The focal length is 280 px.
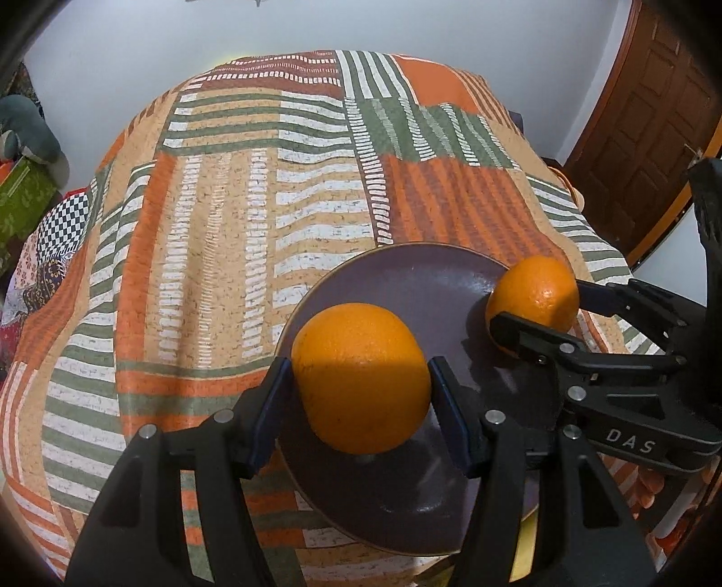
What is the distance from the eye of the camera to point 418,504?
11.4 centimetres

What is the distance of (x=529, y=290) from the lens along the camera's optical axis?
125 millimetres

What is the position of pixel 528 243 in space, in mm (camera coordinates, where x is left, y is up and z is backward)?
(-156, 45, -223)

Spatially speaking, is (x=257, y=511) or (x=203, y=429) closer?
(x=203, y=429)

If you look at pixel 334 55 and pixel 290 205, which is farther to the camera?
pixel 334 55

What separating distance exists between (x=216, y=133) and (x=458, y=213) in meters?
0.24

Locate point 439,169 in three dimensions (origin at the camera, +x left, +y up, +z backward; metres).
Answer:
(-0.076, 0.121, -0.248)

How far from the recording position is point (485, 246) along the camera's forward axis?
213mm

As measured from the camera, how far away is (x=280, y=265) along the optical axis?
18.6 centimetres

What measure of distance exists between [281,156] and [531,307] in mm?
230

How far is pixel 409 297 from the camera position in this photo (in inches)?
6.74

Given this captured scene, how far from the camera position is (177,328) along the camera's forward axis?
0.14 meters

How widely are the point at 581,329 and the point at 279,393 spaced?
0.23m

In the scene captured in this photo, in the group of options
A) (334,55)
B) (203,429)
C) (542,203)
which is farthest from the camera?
(334,55)

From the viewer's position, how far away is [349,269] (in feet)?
0.56

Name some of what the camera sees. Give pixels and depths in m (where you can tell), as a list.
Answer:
- brown wooden door (650, 113)
- dark purple plate (406, 288): 0.172 m

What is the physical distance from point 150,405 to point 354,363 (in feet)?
0.39

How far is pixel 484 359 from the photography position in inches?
6.30
